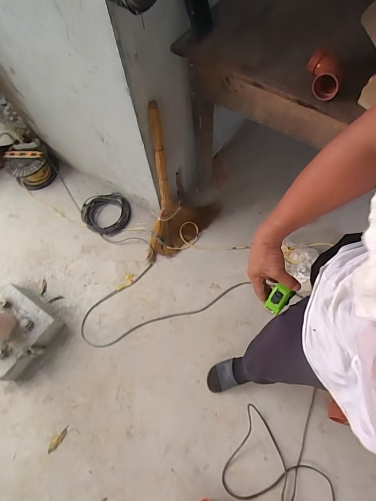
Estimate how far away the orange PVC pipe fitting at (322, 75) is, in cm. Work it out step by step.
Endpoints: (318, 50), (329, 101)
Physical size ≈ 13.3 cm
Size in pixels = √((329 − 318)² + (101 − 50)²) = 52 px
Focal length ≈ 290 px
Depth = focal length × physical size / size in pixels = 290 × 13.3 / 52 = 74.2 cm
